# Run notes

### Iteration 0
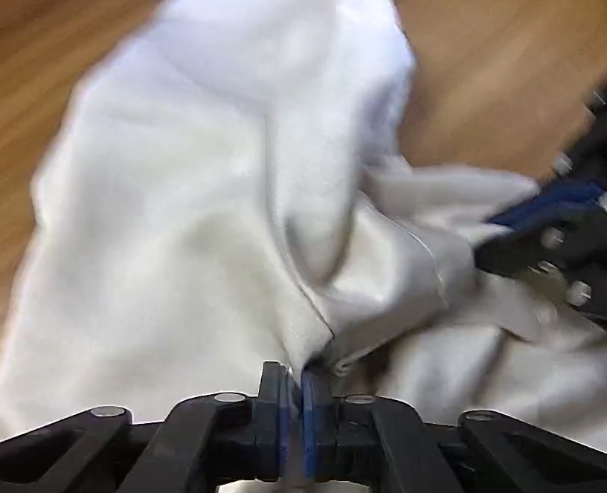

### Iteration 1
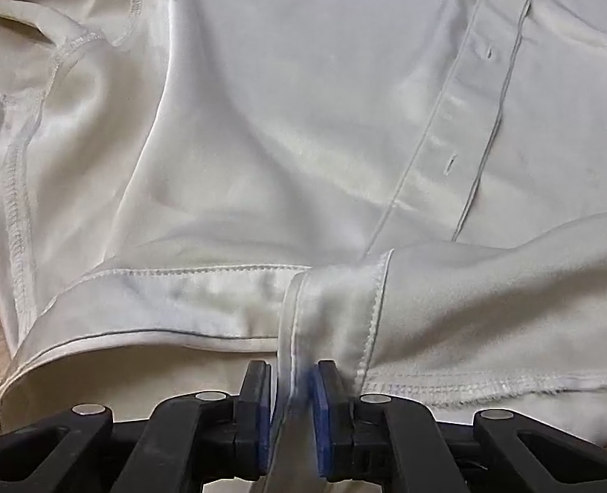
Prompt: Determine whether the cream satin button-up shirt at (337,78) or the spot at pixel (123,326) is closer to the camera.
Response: spot at pixel (123,326)

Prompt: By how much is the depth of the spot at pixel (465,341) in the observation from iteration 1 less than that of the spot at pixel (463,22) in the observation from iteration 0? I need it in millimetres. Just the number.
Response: 178

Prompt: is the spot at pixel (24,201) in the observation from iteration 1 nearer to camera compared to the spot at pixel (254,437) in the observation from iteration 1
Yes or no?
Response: No

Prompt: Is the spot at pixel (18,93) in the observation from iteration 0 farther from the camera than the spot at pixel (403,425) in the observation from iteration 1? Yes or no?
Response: Yes

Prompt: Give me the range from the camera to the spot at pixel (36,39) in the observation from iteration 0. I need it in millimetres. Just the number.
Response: 338

